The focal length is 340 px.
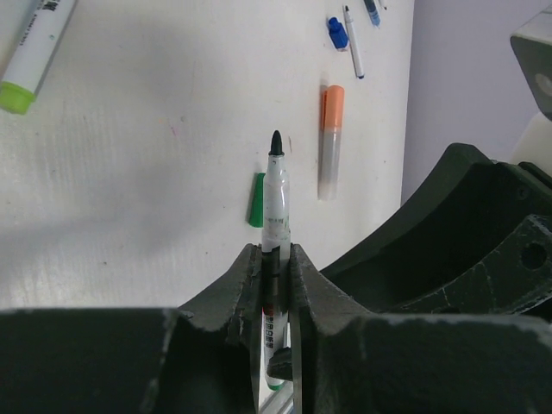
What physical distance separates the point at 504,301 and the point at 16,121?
179 millimetres

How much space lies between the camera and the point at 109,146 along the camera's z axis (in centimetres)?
15.8

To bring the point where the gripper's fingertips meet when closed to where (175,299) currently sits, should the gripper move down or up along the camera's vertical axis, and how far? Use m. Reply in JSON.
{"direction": "down", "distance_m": 0.036}

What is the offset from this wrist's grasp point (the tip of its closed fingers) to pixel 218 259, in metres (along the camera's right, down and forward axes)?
(-0.040, 0.016, 0.086)

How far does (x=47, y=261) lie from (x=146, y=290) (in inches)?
2.19

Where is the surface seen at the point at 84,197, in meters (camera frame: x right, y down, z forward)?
(-0.086, -0.006, 0.151)

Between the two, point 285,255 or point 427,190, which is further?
point 427,190

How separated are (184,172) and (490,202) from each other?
155 millimetres

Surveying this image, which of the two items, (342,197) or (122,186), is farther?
(342,197)

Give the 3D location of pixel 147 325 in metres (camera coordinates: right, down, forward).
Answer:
(-0.013, 0.011, 0.033)

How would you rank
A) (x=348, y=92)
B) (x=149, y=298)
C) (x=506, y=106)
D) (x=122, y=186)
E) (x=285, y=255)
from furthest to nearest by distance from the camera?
1. (x=506, y=106)
2. (x=348, y=92)
3. (x=149, y=298)
4. (x=122, y=186)
5. (x=285, y=255)

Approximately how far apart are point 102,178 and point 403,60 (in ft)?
2.021

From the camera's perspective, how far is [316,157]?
350 millimetres

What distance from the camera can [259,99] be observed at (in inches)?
9.99

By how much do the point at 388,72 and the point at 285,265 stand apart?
52.0 centimetres

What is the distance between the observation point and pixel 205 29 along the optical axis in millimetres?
200

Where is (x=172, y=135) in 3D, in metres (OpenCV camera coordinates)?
(-0.058, -0.042, 0.189)

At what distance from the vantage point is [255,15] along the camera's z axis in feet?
0.785

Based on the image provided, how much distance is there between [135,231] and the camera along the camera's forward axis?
6.91 inches

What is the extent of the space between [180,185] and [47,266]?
0.080 meters

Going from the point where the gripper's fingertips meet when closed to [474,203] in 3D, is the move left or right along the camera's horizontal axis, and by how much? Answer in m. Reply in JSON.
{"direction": "right", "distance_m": 0.081}

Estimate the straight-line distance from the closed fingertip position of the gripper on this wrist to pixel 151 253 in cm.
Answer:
7.8

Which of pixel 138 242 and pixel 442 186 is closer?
pixel 442 186

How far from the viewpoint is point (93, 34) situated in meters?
0.145

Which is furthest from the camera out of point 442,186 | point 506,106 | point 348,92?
point 506,106

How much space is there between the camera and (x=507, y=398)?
2.9 centimetres

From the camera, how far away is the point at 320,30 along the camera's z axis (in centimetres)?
32.5
